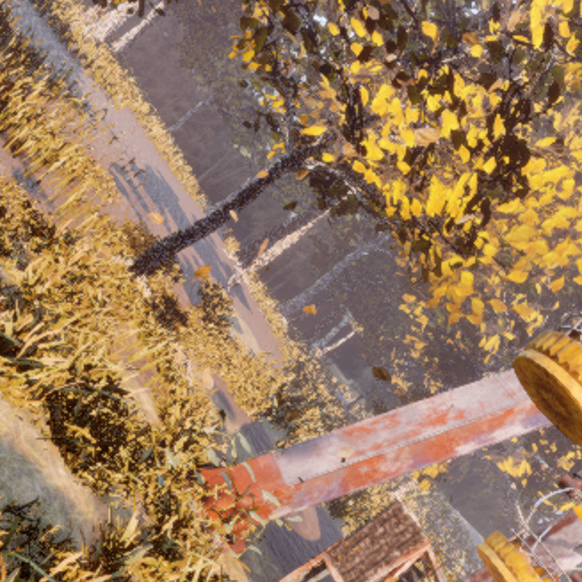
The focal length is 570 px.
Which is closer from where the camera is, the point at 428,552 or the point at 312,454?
the point at 428,552

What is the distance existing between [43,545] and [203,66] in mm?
66608

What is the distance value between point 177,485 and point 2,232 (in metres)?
6.94

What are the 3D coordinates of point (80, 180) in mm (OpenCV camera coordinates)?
(-7824, -4082, 20283)

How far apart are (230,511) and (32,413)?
636cm

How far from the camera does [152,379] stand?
1466 centimetres

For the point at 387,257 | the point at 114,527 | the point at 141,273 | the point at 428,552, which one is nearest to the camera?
the point at 114,527

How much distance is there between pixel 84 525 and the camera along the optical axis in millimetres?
7980

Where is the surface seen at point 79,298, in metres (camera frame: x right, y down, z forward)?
(-5.44, 0.19, 13.86)

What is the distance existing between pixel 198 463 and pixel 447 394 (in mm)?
6542

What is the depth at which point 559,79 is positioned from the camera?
18.0 metres

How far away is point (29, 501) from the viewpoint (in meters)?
7.19

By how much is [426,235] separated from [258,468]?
7.81 metres

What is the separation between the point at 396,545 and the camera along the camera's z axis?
12375 mm

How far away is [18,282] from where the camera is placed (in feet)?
36.8

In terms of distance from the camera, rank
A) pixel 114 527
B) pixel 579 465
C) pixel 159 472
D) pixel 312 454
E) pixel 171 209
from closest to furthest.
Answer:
pixel 114 527 < pixel 159 472 < pixel 312 454 < pixel 171 209 < pixel 579 465

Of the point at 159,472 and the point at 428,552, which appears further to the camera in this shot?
the point at 428,552

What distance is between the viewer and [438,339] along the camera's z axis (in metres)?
50.1

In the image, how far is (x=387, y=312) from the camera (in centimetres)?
6925

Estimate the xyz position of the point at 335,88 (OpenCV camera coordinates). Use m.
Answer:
(3.08, -15.96, 47.50)

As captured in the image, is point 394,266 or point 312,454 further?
point 394,266

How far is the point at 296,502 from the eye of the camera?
1385 centimetres

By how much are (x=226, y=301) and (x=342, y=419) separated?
2607cm
